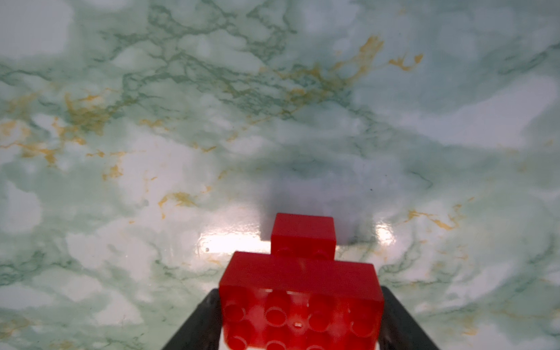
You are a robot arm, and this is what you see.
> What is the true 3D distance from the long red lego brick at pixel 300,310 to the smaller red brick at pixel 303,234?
29 mm
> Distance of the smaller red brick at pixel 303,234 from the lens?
104 mm
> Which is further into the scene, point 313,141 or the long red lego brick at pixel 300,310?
point 313,141
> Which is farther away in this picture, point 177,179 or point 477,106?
point 177,179
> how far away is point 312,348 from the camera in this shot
89 mm
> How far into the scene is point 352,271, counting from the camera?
93 mm
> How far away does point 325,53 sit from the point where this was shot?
97 mm
